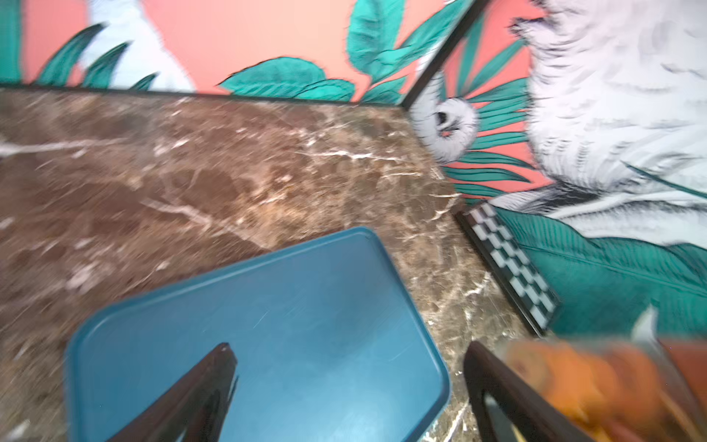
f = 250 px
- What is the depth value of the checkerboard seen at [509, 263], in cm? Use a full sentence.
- The distance between the lens and the checkerboard seen at [509, 263] is 55.4 cm.
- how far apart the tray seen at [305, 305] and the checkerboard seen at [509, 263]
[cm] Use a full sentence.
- Taking depth into account, the tray seen at [305, 305] and the checkerboard seen at [509, 263] are 47.5 cm apart.
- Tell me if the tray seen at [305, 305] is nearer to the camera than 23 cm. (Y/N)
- N
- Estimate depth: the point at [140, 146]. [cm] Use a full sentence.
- Relative to the camera, the point at [140, 146] sits at a depth of 33.2 cm.
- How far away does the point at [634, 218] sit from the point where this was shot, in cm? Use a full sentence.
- The point at [634, 218] is at a depth of 47.5 cm.
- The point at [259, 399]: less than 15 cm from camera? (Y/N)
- N
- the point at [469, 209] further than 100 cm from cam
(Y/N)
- N
